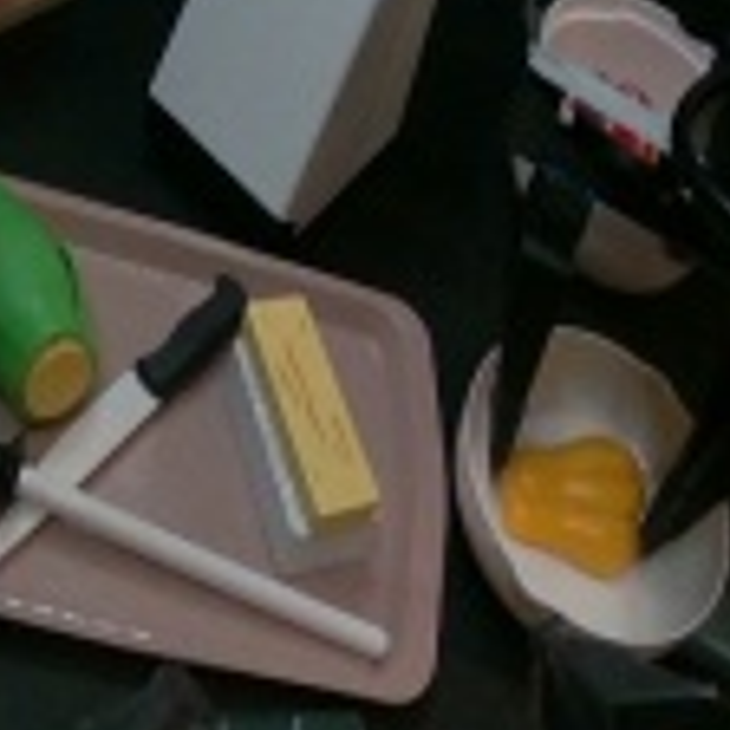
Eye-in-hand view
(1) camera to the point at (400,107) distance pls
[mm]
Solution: approximately 504 mm
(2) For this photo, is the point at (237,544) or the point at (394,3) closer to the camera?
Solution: the point at (237,544)
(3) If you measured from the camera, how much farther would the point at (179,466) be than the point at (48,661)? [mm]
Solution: approximately 50 mm
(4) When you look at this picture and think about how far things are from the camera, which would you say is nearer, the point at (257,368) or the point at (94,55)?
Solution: the point at (257,368)
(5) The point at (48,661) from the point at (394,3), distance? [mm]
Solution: approximately 245 mm
